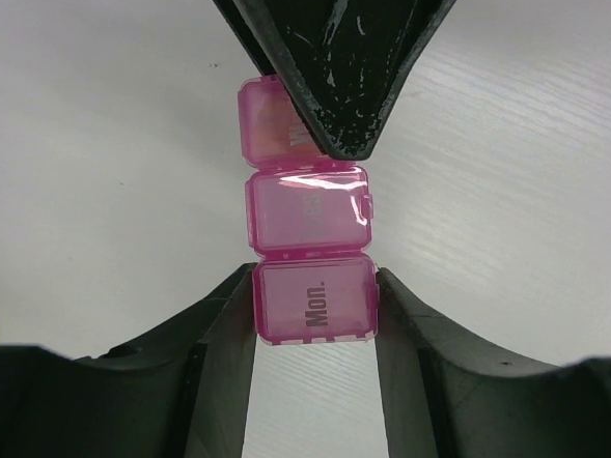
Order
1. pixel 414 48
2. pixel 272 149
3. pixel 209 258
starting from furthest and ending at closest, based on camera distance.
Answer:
pixel 209 258 → pixel 272 149 → pixel 414 48

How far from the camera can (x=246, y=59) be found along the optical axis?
0.216m

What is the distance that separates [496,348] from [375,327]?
53 mm

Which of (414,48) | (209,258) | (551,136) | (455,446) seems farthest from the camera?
(209,258)

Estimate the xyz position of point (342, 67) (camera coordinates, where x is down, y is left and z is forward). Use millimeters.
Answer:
(-35, -8, 88)

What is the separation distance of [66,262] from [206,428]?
217mm

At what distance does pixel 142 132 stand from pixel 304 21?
0.589 feet

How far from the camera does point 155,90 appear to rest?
0.743ft

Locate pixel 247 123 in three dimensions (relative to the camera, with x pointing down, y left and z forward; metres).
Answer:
(-0.033, 0.018, 0.125)

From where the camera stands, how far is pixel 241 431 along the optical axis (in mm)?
115

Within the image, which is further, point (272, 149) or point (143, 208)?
point (143, 208)

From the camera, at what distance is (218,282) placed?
0.787ft

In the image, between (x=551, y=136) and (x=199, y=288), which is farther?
(x=199, y=288)

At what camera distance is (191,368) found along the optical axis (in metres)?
0.070

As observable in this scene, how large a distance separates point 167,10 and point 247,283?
173 mm

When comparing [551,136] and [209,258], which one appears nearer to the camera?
[551,136]

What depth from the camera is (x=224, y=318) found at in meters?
0.096

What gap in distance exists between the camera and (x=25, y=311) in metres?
0.263

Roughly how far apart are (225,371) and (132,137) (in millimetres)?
182

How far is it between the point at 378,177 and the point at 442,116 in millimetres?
45

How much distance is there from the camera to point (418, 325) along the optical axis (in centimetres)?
9.1

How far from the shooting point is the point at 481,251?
0.215 meters

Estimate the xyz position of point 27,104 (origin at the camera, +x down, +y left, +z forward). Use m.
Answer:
(-0.074, 0.164, 0.239)
